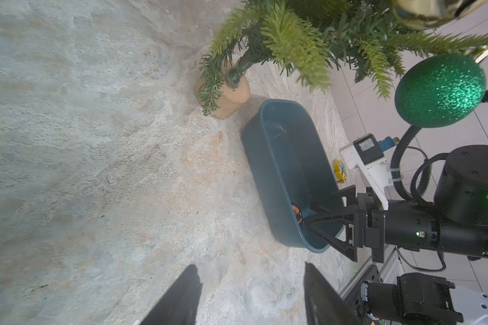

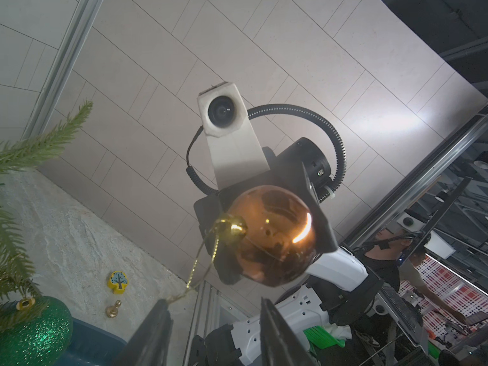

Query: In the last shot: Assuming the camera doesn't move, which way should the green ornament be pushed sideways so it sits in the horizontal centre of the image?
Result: right
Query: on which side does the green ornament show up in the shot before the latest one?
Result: right
